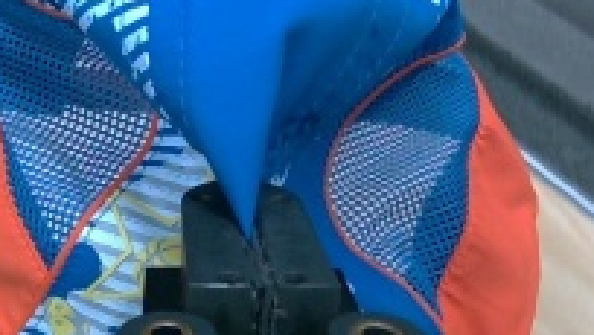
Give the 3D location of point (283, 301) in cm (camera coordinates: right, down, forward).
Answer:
(-0.2, 1.7, 8.0)

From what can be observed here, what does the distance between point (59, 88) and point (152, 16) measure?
0.034 meters

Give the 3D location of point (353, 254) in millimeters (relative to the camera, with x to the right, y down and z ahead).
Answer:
(11, 18, 134)

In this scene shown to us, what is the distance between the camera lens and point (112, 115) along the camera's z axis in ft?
0.426

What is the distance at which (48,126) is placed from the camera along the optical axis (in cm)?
13.1

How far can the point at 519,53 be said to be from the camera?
1.550m

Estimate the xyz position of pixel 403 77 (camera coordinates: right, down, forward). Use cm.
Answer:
(2.2, -1.9, 14.3)

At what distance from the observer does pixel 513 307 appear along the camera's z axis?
0.482 ft

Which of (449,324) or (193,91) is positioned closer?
(193,91)

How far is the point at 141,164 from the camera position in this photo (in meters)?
0.129

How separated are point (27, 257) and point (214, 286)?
0.064 meters

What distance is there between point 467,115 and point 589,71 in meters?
1.555

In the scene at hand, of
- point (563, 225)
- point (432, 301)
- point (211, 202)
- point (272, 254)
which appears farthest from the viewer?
point (563, 225)

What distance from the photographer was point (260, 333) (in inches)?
3.20

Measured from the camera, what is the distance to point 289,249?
3.54 inches

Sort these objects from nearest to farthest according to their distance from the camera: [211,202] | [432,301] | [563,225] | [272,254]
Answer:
[272,254]
[211,202]
[432,301]
[563,225]

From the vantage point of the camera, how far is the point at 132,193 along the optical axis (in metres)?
0.128

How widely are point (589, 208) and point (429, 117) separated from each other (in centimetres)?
130.9

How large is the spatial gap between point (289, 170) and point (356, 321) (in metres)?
0.064

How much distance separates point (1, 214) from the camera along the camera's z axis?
0.128 metres

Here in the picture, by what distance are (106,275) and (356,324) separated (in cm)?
6.6

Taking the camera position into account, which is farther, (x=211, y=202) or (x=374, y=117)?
(x=374, y=117)

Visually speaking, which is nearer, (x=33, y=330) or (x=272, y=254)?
(x=272, y=254)
